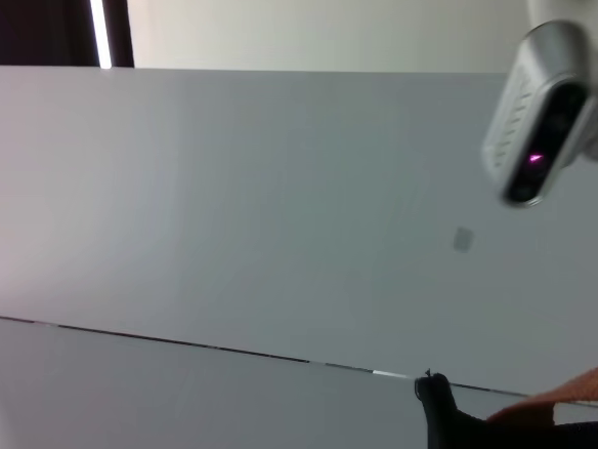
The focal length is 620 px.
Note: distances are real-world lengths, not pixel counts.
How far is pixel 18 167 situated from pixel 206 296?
29.6 cm

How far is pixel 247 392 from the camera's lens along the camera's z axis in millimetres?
733

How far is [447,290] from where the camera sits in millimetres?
706

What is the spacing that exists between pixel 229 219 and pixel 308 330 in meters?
0.17

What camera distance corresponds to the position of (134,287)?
31.87 inches

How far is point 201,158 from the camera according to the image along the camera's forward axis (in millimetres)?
744

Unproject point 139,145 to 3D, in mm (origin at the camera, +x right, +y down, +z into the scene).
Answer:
(-193, -97, 760)

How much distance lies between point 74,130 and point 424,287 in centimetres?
46.6

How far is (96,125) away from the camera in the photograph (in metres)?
0.77

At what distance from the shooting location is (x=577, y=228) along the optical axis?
2.157ft

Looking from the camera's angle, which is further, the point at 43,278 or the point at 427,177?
the point at 43,278

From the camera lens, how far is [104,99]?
0.76 metres

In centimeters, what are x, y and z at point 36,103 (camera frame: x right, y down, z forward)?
(-32.7, -15.1, 78.3)

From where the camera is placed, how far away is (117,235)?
798 millimetres

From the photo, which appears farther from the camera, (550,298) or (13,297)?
(13,297)

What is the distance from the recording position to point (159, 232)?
78.1cm

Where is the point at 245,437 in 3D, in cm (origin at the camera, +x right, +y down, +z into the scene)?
(-5.7, 22.4, 66.0)

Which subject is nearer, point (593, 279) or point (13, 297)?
point (593, 279)

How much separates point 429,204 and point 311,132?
0.15 metres

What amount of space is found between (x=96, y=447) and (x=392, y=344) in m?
0.34

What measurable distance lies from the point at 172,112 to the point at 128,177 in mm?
103
